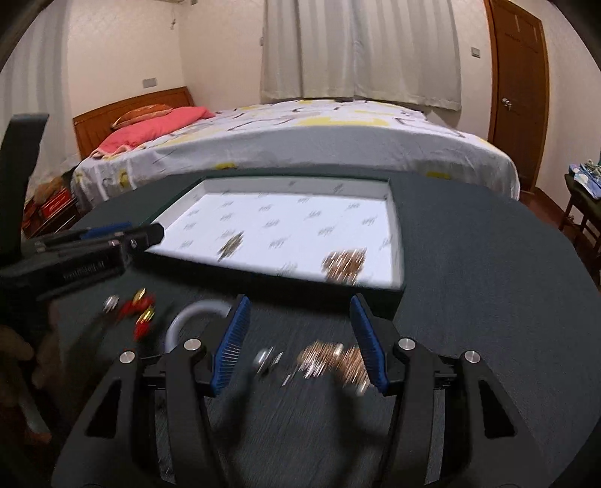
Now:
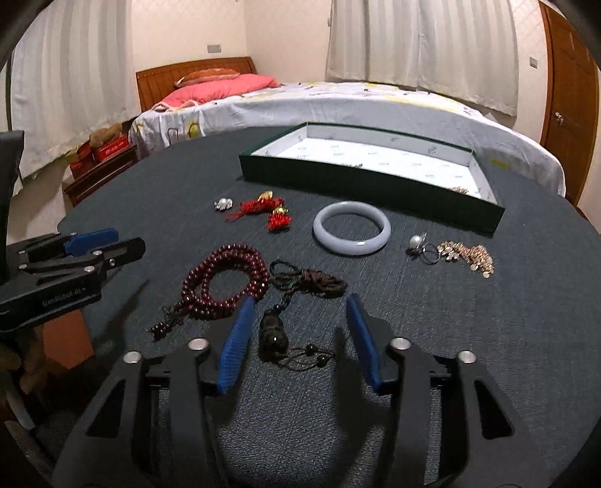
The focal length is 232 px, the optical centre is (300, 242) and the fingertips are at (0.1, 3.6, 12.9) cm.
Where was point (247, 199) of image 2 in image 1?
[128, 297]
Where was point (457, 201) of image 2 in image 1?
[336, 292]
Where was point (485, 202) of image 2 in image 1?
[372, 288]
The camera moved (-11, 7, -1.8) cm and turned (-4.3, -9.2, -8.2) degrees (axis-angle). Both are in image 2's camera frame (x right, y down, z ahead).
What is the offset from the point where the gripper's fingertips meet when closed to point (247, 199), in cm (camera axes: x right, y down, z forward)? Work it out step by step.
Same point in image 1: (128, 297)
Lens distortion: too large to triangulate
Depth by eye ≈ 26.4 cm
Right of the camera ≈ -6.2 cm
Down from the camera ≈ -5.0 cm
Offset = (right, down, depth) - fingertips = (-6.2, -5.0, 26.4) - (0.1, 3.6, 12.9) = (-6.3, -8.6, 13.5) cm
If I closed now, would that point be between the fingertips? no
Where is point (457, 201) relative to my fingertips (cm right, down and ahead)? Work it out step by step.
Same point in image 1: (336, 292)
Lens distortion: too large to triangulate
Depth by eye ≈ 19.0 cm
Right of the camera ≈ 15.7 cm
Down from the camera ≈ -4.0 cm
Offset = (right, down, depth) - fingertips = (15.7, -4.0, 19.0) - (0.1, 3.6, 12.9) = (15.6, -7.6, 6.1) cm
If I closed now, would that point be between the fingertips? no
